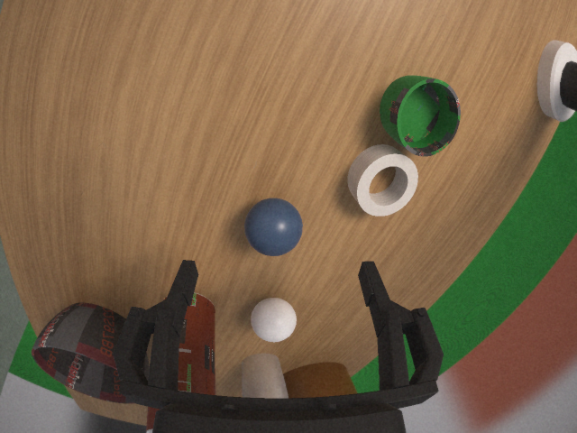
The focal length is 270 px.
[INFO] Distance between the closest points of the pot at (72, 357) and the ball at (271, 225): 0.169 meters
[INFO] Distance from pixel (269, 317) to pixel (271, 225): 0.101 meters
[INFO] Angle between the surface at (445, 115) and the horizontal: 87°
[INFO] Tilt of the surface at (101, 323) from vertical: 19°
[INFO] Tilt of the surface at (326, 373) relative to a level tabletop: 84°
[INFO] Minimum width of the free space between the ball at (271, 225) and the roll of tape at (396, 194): 0.042 meters
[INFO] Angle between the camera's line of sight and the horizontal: 55°
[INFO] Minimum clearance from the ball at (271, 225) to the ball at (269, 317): 0.066 meters
